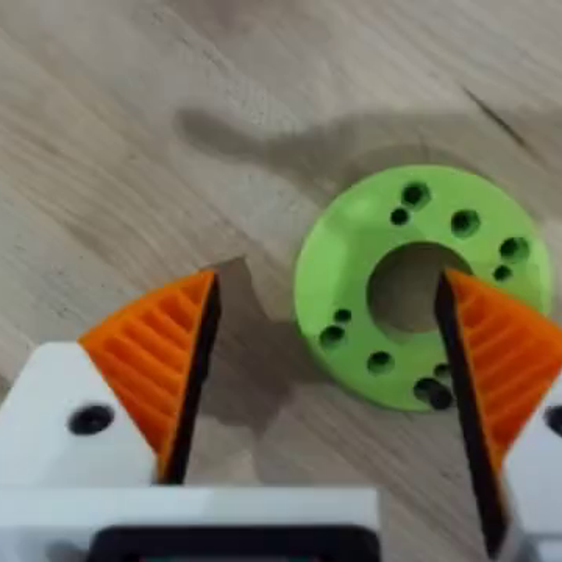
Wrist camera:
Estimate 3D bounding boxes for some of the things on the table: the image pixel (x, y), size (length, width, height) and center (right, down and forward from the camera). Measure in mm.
- green ring with holes: [464, 213]; [88, 78, 21]; [48, -2, 209] mm

